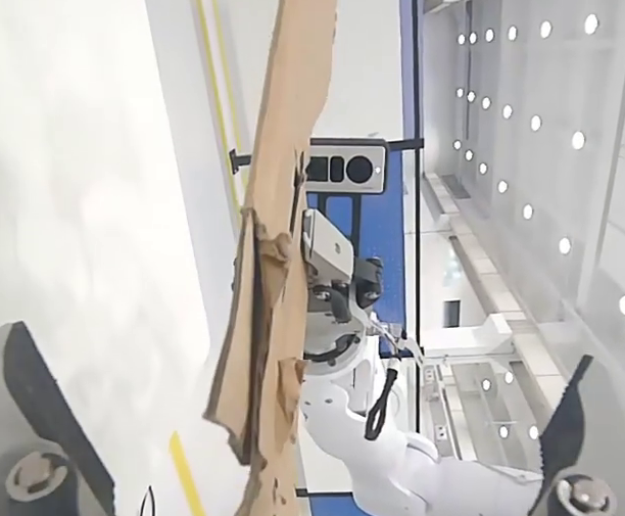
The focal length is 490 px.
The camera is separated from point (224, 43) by 2.929 m.
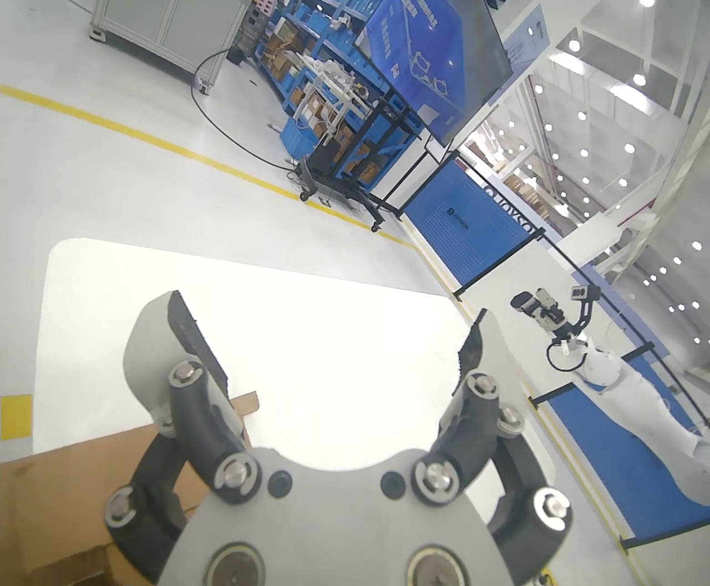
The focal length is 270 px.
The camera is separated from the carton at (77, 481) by 0.147 m.
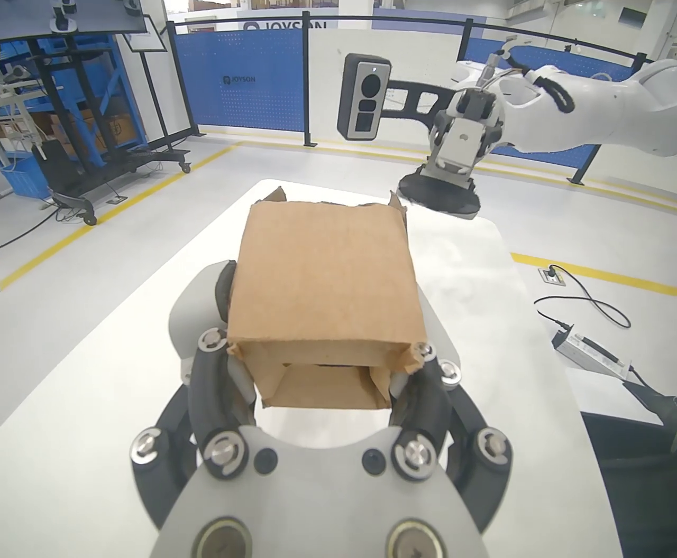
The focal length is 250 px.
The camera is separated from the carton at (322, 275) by 0.098 m.
